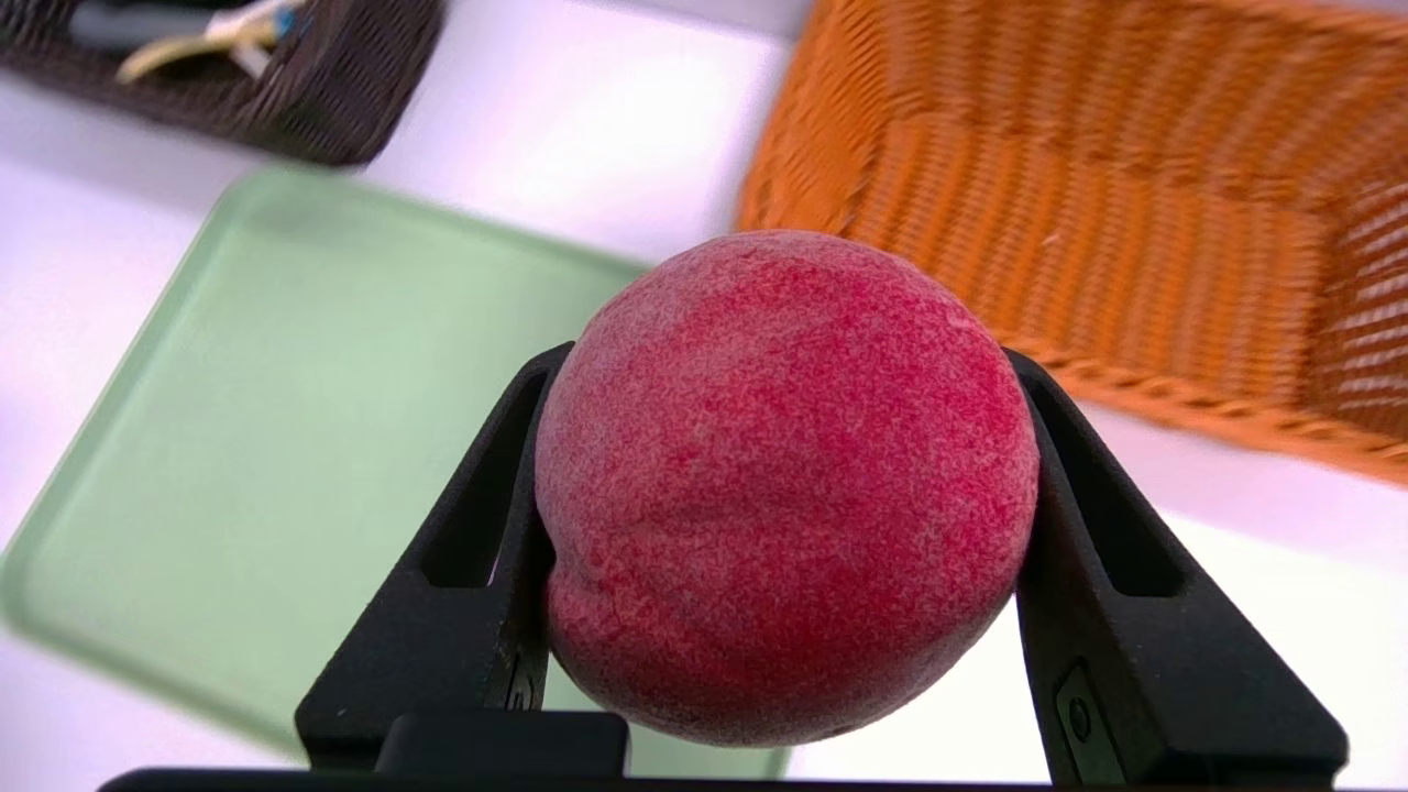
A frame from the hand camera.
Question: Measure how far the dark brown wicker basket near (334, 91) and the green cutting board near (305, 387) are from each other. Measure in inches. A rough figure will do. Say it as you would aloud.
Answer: six inches

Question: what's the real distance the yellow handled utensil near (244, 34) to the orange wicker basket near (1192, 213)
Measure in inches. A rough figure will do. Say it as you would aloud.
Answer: twenty-one inches

